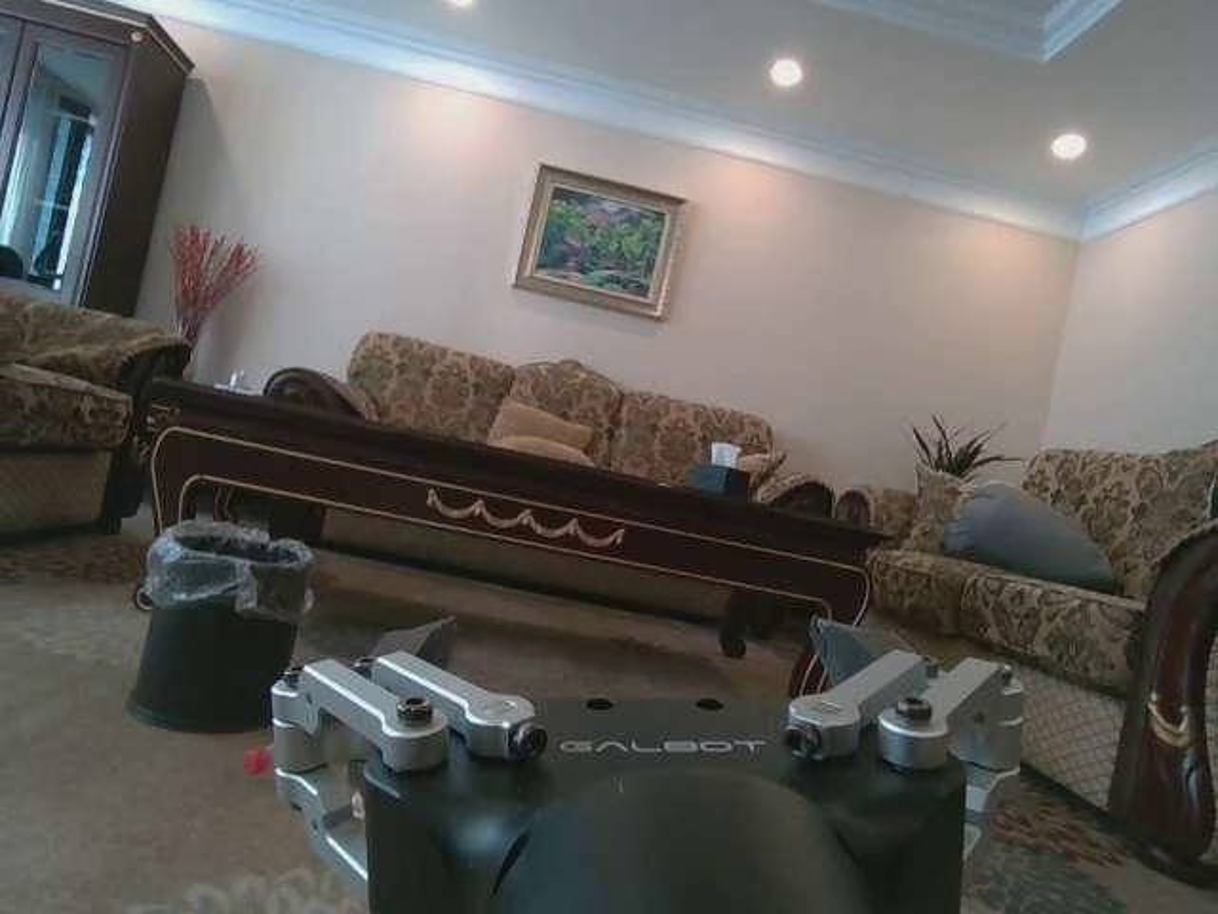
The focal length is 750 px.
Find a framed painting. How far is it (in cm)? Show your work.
Position in the image: (602, 238)
Edge pixels: (527, 225), (673, 258)
Size in pixels = √((673 - 527)² + (258 - 225)²) = 150 px
Real size ≈ 78.9 cm
Distance = focal length · real size / size in pixels = 750 · 78.9 / 150 = 394.5 cm
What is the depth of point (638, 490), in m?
1.729
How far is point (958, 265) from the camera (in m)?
4.101
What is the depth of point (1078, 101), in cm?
327.9
